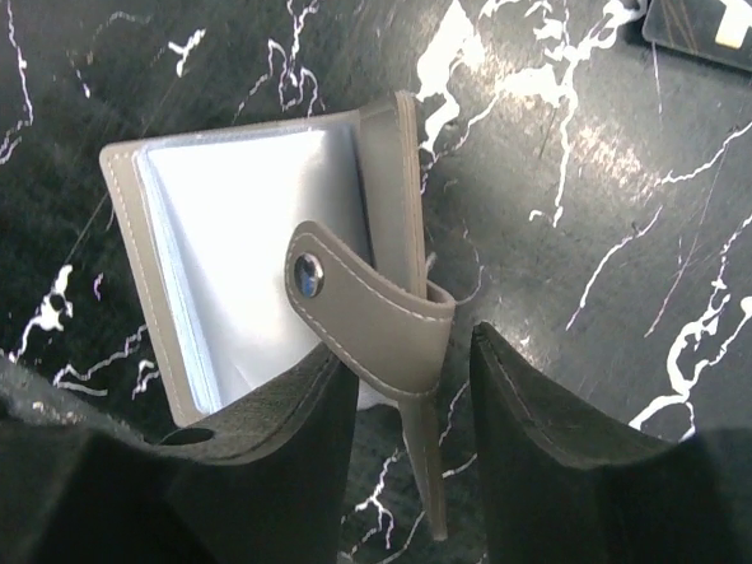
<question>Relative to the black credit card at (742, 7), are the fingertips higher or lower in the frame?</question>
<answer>lower</answer>
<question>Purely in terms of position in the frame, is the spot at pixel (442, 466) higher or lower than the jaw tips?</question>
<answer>lower</answer>
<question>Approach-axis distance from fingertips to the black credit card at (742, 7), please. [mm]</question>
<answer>84 millimetres</answer>
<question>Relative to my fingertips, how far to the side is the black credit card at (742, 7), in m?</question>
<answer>right: 0.101 metres</answer>
